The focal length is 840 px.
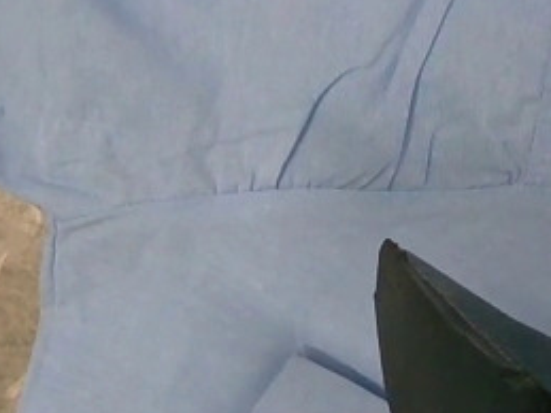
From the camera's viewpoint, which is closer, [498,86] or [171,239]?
[498,86]

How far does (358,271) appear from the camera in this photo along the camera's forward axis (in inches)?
9.88

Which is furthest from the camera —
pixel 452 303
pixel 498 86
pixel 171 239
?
pixel 171 239

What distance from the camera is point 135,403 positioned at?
0.27m

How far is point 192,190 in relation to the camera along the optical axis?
25.7 cm

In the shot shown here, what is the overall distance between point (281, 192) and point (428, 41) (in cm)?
6.1

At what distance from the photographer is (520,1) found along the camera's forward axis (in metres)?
0.23

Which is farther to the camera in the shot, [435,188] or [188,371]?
[188,371]

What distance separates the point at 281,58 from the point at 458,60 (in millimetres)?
50

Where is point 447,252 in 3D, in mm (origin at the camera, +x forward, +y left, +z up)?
(246, -49, -13)

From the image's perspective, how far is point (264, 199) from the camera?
0.25m

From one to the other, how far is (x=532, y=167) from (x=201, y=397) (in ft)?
0.40

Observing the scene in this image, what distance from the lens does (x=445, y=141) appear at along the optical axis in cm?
24.2

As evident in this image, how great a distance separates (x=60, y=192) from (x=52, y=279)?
0.03 metres

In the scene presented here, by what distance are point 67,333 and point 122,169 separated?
0.190 feet

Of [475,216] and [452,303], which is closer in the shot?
[452,303]

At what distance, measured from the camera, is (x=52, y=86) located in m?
0.26

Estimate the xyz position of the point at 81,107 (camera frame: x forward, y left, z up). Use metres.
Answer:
(0.261, 0.062, 0.031)

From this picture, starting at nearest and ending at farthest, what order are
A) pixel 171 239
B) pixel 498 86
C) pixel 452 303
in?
pixel 452 303, pixel 498 86, pixel 171 239

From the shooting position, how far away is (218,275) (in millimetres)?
259

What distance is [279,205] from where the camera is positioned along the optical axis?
0.829 ft

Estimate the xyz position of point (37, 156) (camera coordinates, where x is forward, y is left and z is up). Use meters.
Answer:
(0.265, 0.077, 0.016)

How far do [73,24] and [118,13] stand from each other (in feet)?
0.05
